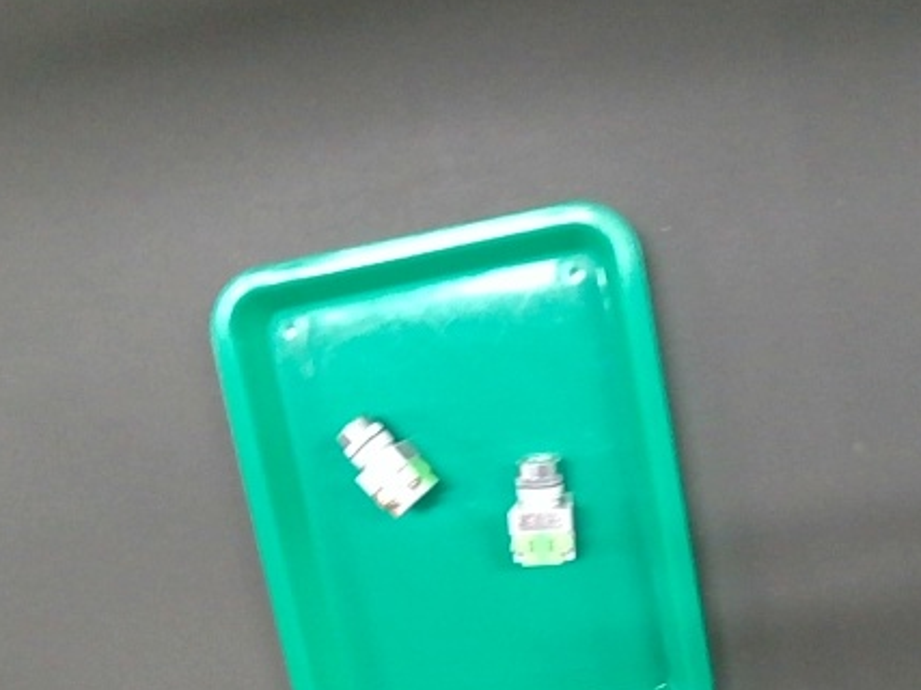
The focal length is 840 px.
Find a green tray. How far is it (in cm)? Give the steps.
Pixel: (497, 339)
Edge pixels: (257, 533), (676, 463)
Size in pixels = sqrt((676 - 257)^2 + (533 - 463)^2) = 425 px
Actual size: about 26.2 cm
Depth = focal length * actual size / size in pixels = 840 * 26.2 / 425 = 51.8 cm
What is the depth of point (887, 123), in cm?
48.1
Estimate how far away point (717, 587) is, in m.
0.53
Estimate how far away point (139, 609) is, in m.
0.57
